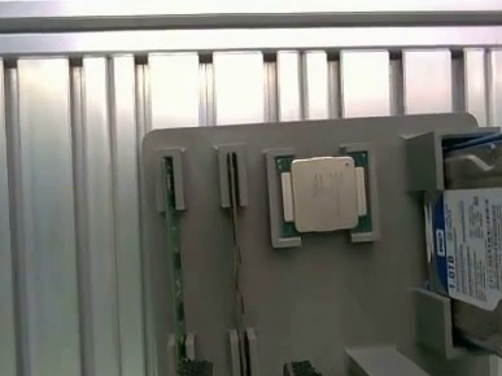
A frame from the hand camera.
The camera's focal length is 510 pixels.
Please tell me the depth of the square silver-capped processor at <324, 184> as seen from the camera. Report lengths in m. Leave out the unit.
0.298
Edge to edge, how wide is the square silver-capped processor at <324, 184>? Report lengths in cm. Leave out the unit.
3.7
